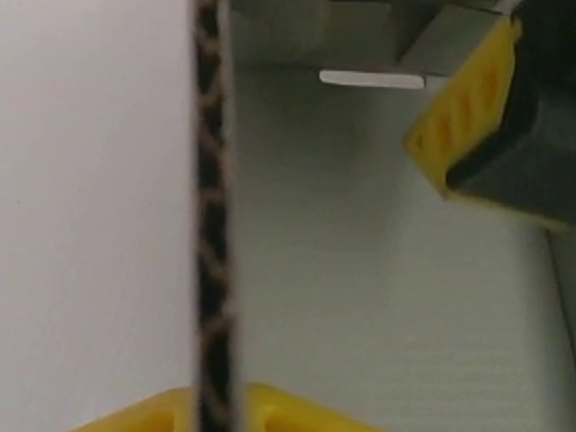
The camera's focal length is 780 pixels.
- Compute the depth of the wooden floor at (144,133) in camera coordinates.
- No wooden floor in this image.
- Distance of the box floor at (432,320) from the lens?
- 23.3 cm.
